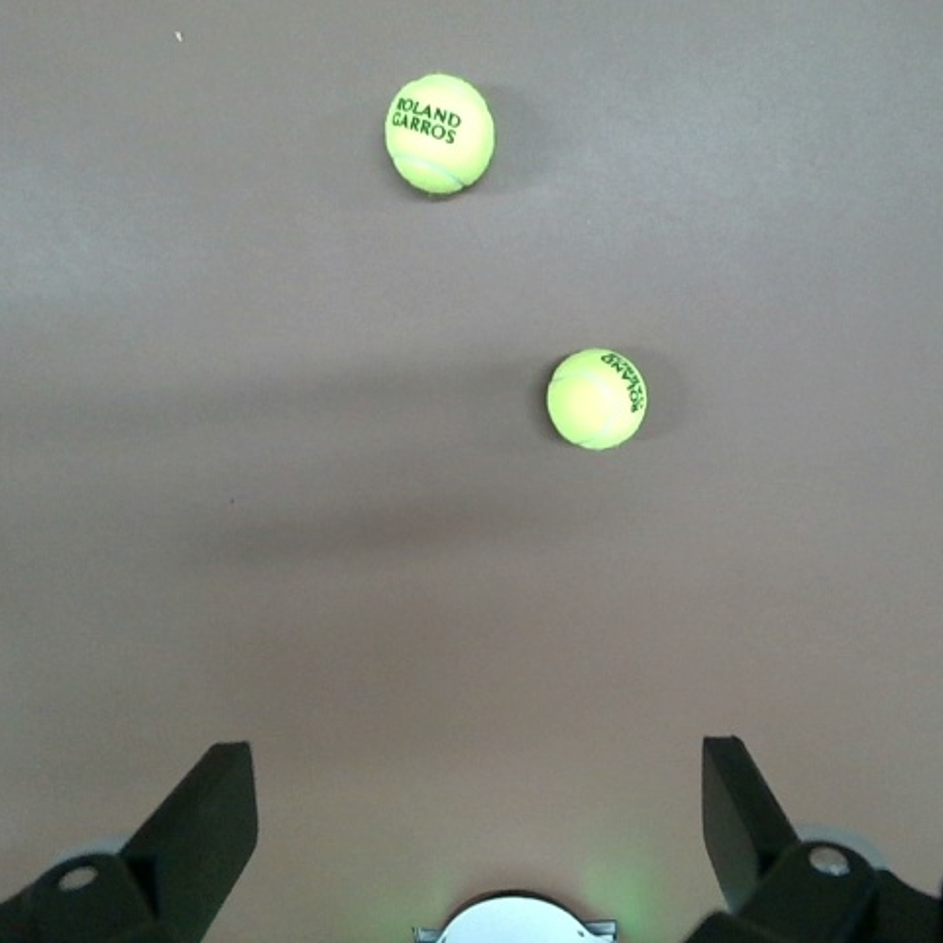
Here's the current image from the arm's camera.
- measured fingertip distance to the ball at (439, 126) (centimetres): 39.0
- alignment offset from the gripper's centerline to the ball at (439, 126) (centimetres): left: 3.9, up: 23.1
